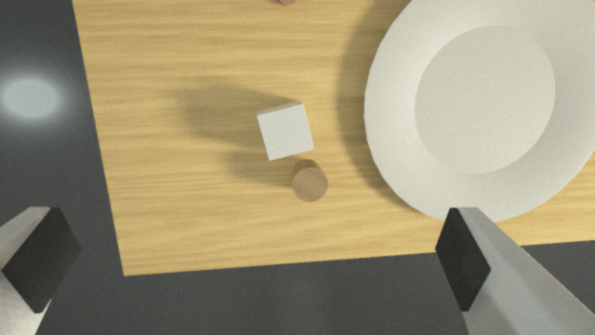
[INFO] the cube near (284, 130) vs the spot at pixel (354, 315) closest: The cube near (284, 130)
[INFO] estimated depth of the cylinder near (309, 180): 34.1 cm
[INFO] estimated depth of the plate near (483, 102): 36.8 cm
